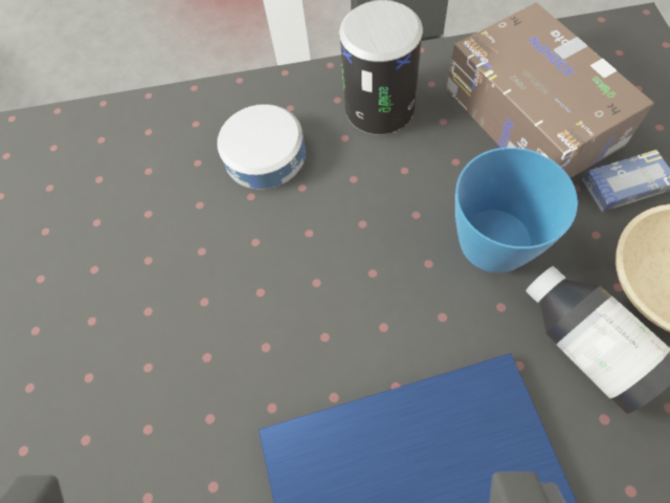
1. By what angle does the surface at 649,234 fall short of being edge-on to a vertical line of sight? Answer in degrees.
42 degrees
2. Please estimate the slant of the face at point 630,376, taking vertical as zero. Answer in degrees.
51 degrees
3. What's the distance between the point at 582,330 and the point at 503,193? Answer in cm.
14.6 centimeters
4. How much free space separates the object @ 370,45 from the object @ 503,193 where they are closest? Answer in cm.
10.7 centimeters
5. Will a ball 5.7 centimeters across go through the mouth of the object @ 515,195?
yes
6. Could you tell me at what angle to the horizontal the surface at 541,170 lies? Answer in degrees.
83 degrees
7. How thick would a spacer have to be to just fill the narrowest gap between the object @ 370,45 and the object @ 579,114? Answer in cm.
4.0 centimeters
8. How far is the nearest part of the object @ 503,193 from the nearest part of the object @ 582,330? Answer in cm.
1.4 centimeters
